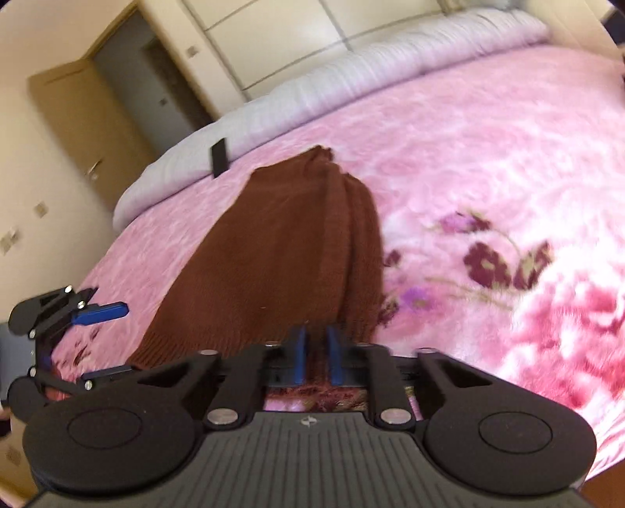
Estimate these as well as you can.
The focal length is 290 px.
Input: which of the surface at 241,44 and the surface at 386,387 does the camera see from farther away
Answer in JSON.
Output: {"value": "surface at 241,44"}
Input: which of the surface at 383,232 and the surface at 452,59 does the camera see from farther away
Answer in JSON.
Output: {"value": "surface at 452,59"}
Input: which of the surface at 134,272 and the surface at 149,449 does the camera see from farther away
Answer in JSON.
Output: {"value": "surface at 134,272"}
